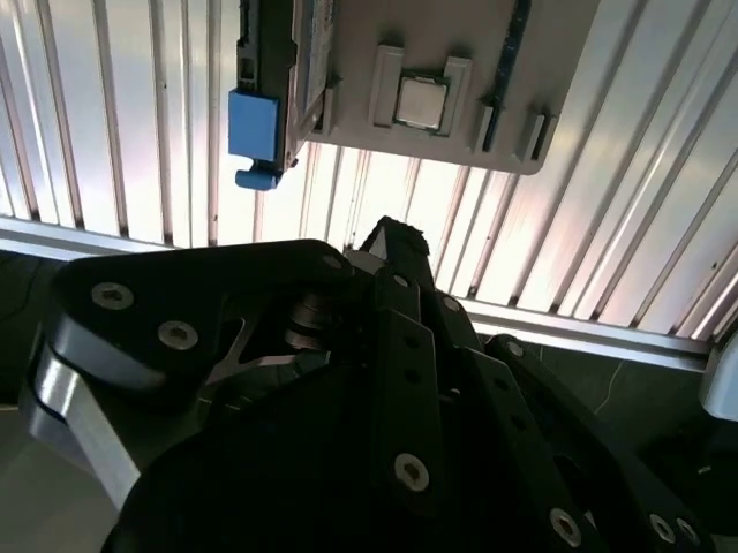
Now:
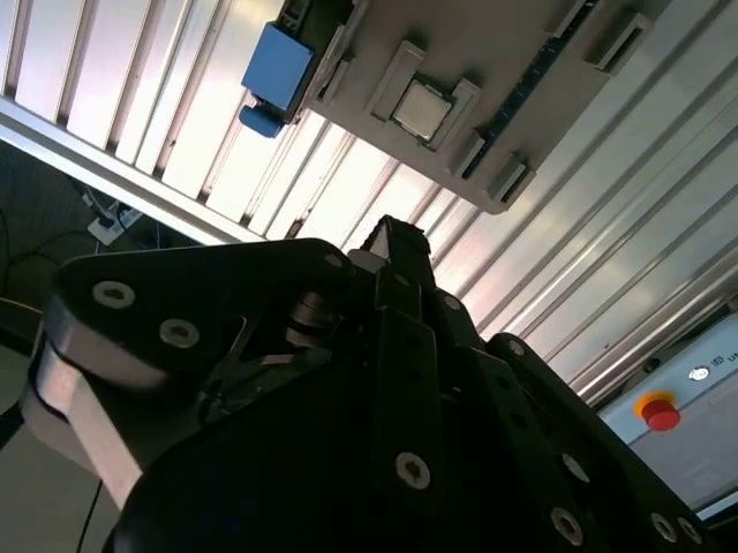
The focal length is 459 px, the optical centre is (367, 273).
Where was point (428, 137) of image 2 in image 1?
[436, 125]
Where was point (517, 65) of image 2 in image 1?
[498, 21]
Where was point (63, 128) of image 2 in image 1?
[127, 238]
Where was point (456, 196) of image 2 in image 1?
[487, 171]
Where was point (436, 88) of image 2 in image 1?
[426, 76]
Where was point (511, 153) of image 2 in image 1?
[527, 108]
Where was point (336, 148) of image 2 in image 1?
[356, 167]
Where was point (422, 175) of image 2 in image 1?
[445, 163]
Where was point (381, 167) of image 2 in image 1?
[404, 170]
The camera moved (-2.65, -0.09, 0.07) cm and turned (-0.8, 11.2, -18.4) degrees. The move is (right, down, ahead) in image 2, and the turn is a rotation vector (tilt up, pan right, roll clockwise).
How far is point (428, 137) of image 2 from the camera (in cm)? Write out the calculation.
Same point in image 1: (436, 125)
Lens distortion: small
Without the rotation = (436, 125) rotated by (0.8, -11.2, 18.4) degrees = (391, 136)
Disparity in x = 391 - 428 = -37 px
Pixels from centre = 391 - 367 = 24 px
Depth = (focal length * move right - pixels from centre * move ahead) / disparity = (459 * (-2.65) - 24 * 0.07) / (-37) = (-1216.35 - 1.68) / (-37) = -1218.03 / (-37) = 32.9 cm
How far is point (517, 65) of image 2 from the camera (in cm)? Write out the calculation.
Same point in image 1: (498, 21)
Lens distortion: small
Without the rotation = (498, 21) rotated by (0.8, -11.2, 18.4) degrees = (477, 64)
Disparity in x = 477 - 517 = -40 px
Pixels from centre = 477 - 367 = 110 px
Depth = (focal length * move right - pixels from centre * move ahead) / disparity = (459 * (-2.65) - 110 * 0.07) / (-40) = (-1216.35 - 7.7) / (-40) = -1224.05 / (-40) = 30.6 cm
